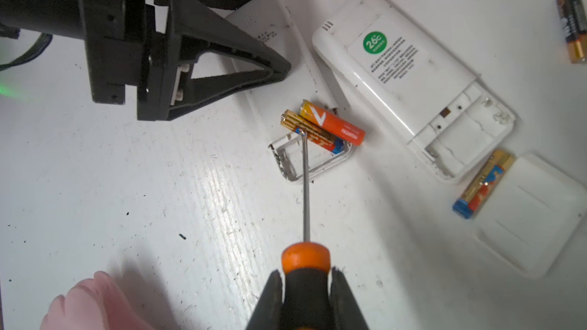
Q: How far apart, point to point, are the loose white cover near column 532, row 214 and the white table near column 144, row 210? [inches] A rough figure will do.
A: 10 inches
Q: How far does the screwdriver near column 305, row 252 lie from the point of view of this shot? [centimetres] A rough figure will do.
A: 9 centimetres
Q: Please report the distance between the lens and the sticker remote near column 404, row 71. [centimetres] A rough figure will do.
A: 15 centimetres
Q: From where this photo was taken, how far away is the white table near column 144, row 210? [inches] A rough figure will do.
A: 8 inches
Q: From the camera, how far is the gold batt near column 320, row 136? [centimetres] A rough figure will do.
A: 16 centimetres
